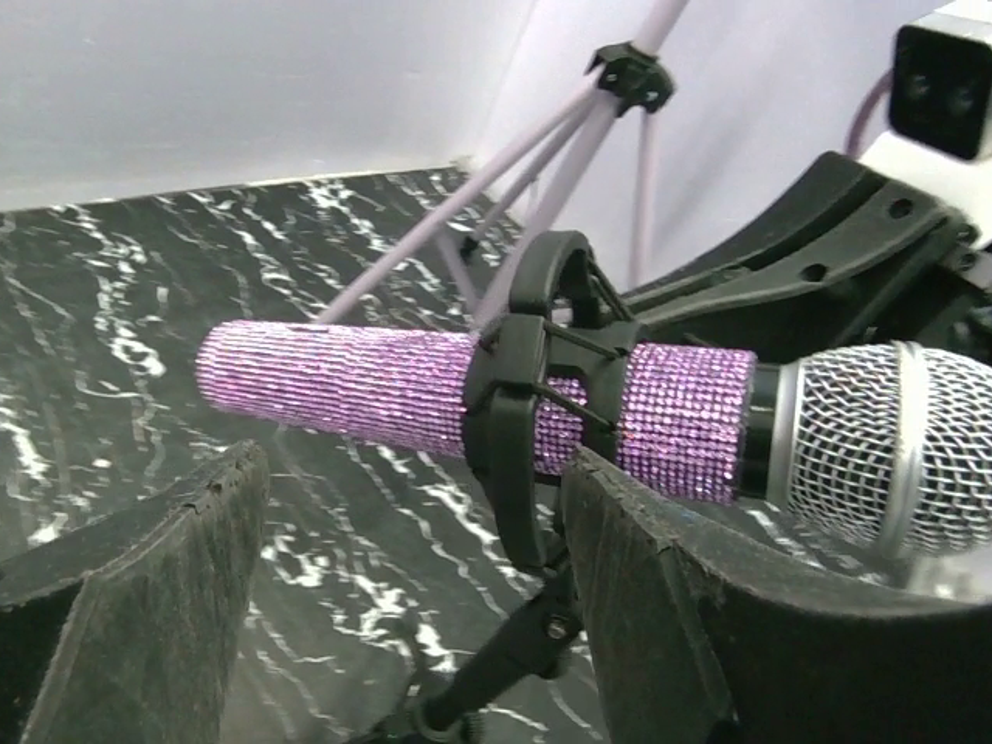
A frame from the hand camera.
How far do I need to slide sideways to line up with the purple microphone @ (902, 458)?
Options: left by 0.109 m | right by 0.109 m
right by 0.109 m
